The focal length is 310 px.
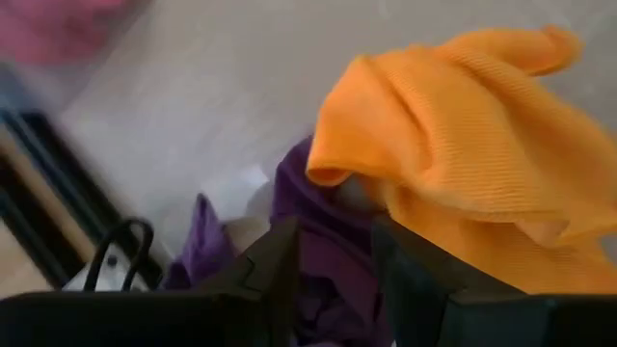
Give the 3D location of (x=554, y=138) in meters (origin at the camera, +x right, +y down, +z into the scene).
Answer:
(0.136, -0.021, 0.172)

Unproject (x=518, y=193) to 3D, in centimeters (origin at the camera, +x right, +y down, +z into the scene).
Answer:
(9.9, 0.8, 14.8)

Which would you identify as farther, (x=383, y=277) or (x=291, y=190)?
(x=291, y=190)

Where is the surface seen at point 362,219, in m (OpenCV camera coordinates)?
(0.034, 0.028, 0.205)

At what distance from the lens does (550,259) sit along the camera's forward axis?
0.640ft

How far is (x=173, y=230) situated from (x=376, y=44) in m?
0.21

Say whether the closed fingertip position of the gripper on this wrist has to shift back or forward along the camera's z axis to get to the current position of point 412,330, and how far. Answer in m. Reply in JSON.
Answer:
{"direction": "back", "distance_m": 0.035}

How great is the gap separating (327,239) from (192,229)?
0.11m

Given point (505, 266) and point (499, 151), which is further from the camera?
point (505, 266)

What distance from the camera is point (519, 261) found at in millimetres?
193

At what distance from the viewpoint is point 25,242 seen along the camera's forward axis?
0.24 m

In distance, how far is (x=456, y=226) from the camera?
7.06 inches

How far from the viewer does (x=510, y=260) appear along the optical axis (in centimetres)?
19.2

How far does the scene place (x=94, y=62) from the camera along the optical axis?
10.07 inches

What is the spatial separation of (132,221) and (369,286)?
188mm

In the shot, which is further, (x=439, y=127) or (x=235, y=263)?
(x=439, y=127)

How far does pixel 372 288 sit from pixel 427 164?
0.301ft

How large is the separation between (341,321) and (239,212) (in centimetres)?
11.0

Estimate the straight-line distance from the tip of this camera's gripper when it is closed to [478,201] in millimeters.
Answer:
81

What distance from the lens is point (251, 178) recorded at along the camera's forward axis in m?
0.24

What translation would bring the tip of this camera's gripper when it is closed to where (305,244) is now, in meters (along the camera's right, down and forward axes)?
(-0.014, 0.025, 0.090)

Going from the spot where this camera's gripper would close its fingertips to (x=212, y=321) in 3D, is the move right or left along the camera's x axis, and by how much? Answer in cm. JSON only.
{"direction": "left", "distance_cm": 2.1}

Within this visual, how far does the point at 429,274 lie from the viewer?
2.59 inches

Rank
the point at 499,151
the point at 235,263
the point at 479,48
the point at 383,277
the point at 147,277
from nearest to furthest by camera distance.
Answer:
1. the point at 235,263
2. the point at 383,277
3. the point at 499,151
4. the point at 479,48
5. the point at 147,277

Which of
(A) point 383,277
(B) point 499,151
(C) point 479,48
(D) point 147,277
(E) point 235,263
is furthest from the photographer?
(D) point 147,277

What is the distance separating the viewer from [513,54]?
182 mm

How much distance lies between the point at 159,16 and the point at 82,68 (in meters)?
0.08
